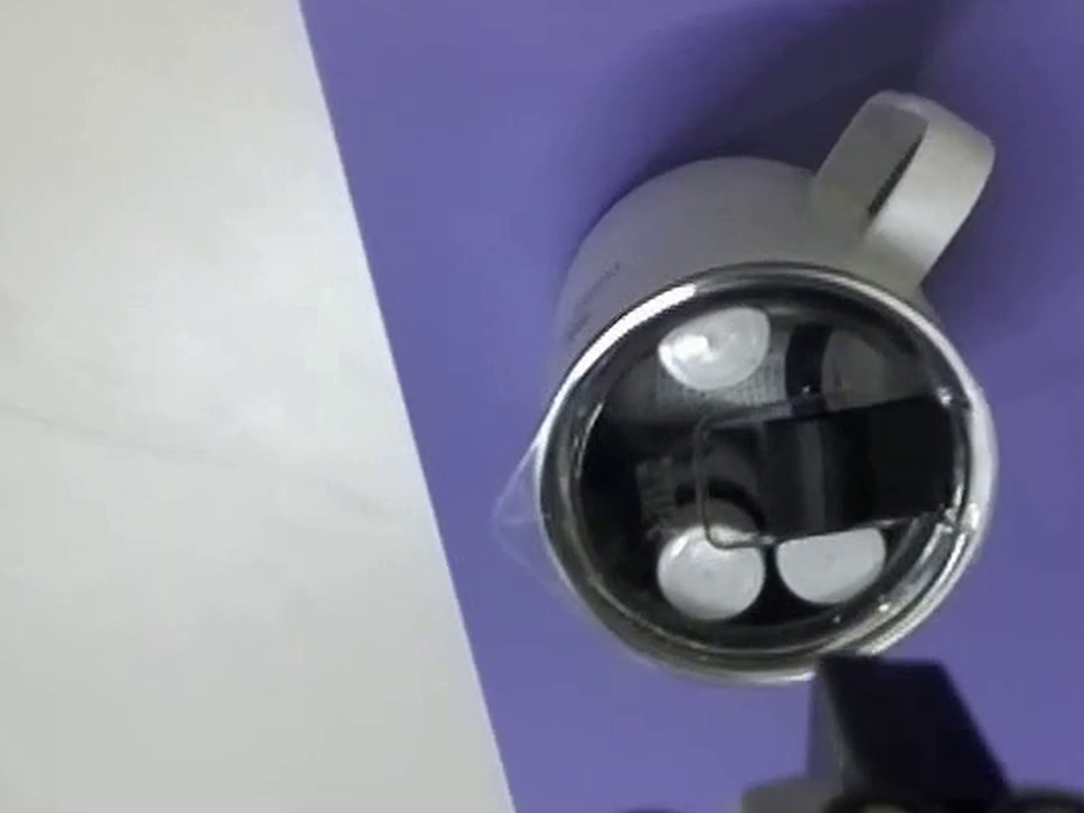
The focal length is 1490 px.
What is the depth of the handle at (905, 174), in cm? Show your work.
True span: about 2.7 cm
Opposite edges: (862, 240), (947, 112)
Span in pixels = sqrt((947 - 862)^2 + (240 - 112)^2) = 154 px
Depth = focal length * true span / span in pixels = 1490 * 2.7 / 154 = 26.1 cm
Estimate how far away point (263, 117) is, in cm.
34.1
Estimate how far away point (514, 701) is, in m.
0.409
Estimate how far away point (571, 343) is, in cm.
27.7
